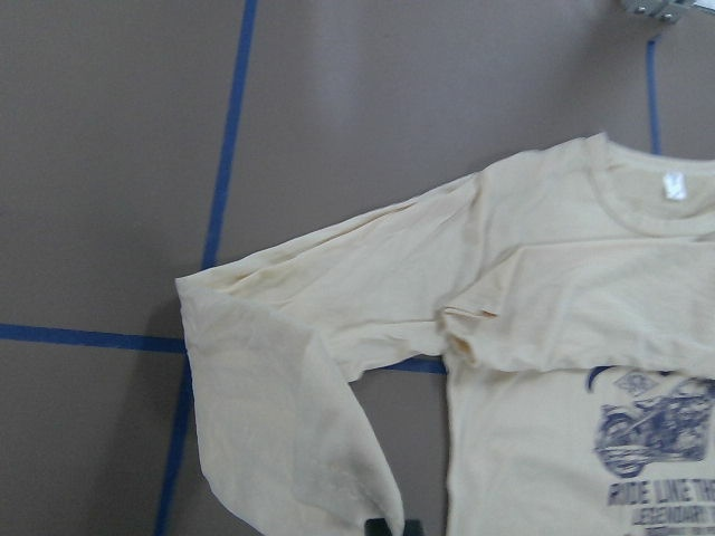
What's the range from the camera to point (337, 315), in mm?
389 mm

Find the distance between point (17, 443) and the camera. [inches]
12.7 in

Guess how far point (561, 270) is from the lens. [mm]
445 mm

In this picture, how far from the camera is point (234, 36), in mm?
429 mm

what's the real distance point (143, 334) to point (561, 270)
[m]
0.336 m

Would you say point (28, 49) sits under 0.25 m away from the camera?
no

